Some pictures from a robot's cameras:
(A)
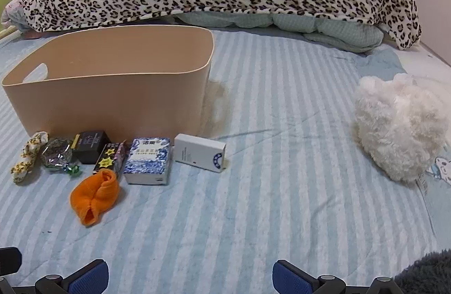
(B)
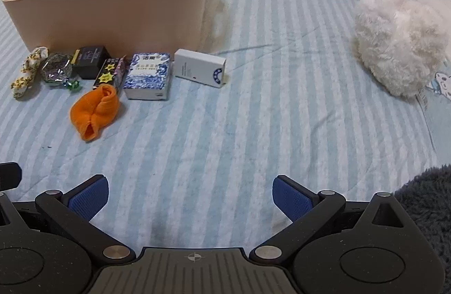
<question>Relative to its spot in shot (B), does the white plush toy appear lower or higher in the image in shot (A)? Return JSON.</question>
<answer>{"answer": "lower"}</answer>
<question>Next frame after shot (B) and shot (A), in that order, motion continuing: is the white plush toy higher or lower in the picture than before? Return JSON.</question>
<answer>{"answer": "lower"}</answer>
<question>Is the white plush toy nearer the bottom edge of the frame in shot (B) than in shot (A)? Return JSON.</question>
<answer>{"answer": "no"}</answer>
